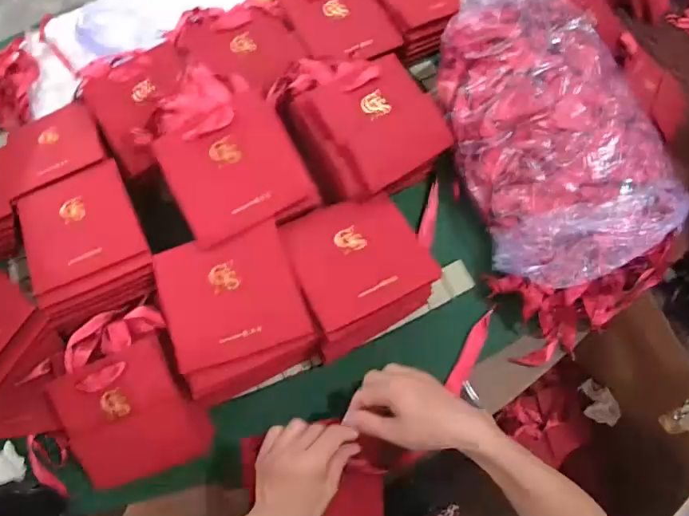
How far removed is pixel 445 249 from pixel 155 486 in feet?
1.452

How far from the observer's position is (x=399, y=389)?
462mm

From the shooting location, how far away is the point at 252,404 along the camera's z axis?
542 mm

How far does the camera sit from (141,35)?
0.684m

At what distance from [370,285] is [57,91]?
1.869 feet

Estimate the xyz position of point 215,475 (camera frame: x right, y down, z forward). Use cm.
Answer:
(-12.6, 24.7, 50.0)

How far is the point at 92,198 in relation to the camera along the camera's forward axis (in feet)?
1.755

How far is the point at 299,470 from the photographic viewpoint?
1.314 ft

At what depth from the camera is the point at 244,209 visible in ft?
1.721

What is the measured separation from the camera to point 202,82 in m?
0.578

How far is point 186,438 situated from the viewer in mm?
487

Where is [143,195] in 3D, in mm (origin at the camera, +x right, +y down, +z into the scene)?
(-245, -75, 565)

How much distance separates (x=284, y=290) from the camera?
51.4cm

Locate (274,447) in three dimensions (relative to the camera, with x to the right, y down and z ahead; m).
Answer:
(-0.054, 0.172, 0.419)
